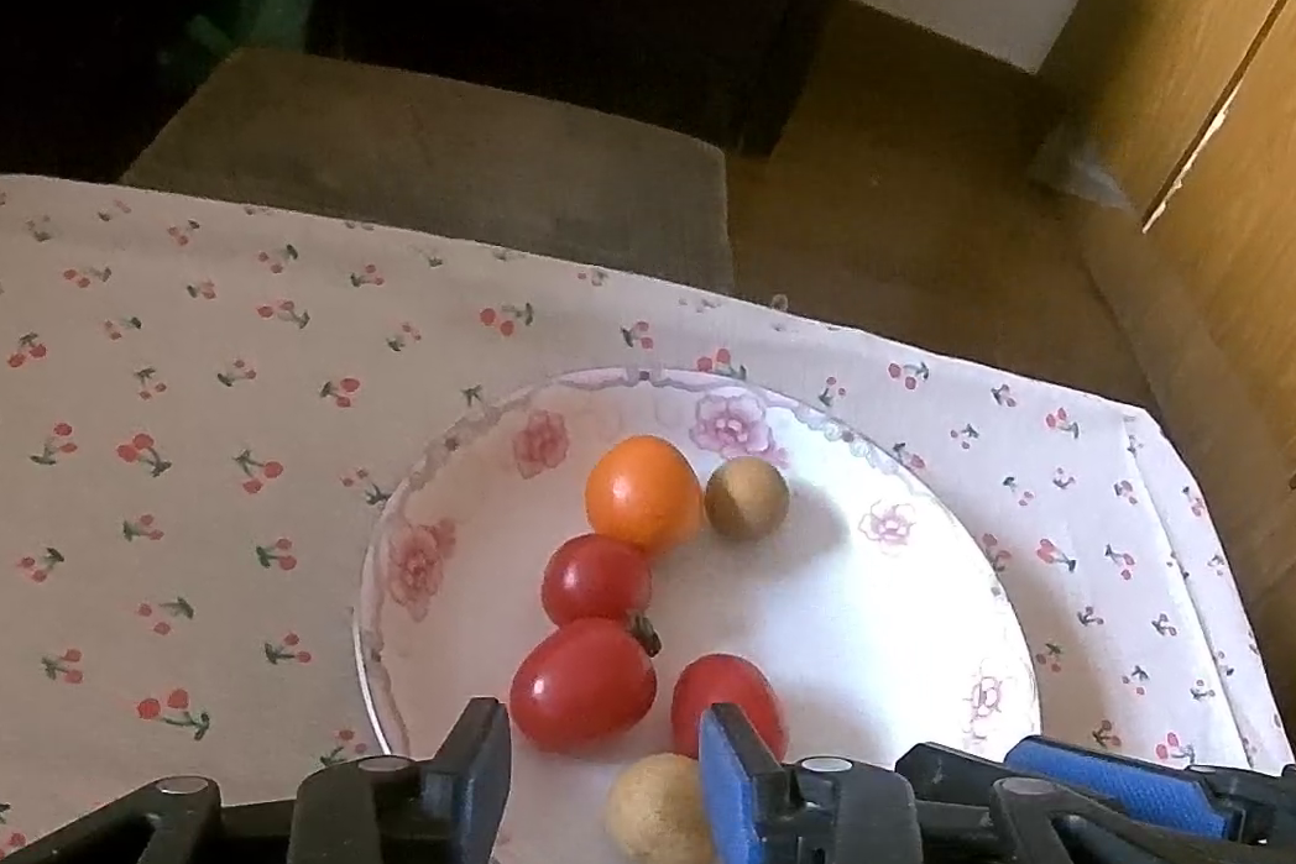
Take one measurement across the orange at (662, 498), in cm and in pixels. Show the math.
Actual size ≈ 3.4 cm
Edge pixels: (591, 469), (703, 516)
Apparent size = √((703 − 591)² + (516 − 469)²) = 121 px
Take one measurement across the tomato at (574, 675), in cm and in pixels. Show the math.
Actual size ≈ 2.8 cm
Edge pixels: (553, 633), (606, 738)
Apparent size = √((606 − 553)² + (738 − 633)²) = 118 px
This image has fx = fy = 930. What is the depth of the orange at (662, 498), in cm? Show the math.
Depth = focal length × actual size ÷ apparent size = 930 × 3.4 ÷ 121 = 26.1 cm
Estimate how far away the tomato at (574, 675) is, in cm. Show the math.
Depth = focal length × actual size ÷ apparent size = 930 × 2.8 ÷ 118 = 22.1 cm
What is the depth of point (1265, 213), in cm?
75.6
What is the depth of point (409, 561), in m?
0.229
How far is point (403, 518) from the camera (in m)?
0.230
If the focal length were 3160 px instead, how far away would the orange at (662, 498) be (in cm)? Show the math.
Depth = focal length × actual size ÷ apparent size = 3160 × 3.4 ÷ 121 = 88.8 cm
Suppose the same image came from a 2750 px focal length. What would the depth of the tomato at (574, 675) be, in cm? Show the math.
Depth = focal length × actual size ÷ apparent size = 2750 × 2.8 ÷ 118 = 65.3 cm
